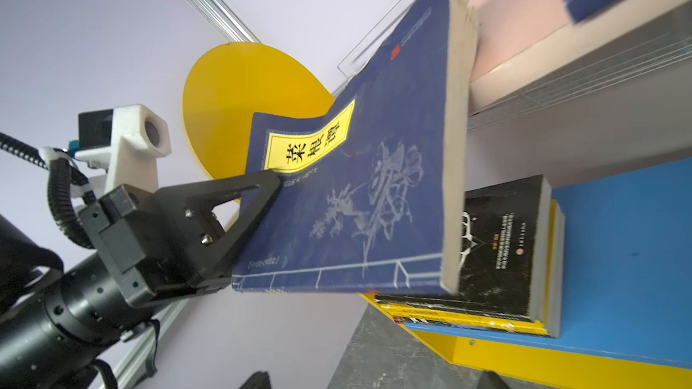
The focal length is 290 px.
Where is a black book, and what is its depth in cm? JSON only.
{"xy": [511, 218], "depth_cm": 30.8}
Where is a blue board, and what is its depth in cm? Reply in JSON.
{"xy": [671, 234], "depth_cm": 26.7}
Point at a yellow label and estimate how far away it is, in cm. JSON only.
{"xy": [293, 151], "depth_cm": 22.5}
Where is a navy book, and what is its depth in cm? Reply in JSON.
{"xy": [358, 229], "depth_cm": 12.0}
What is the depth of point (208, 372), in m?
0.591
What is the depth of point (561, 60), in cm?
10.1
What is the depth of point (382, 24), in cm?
47.5
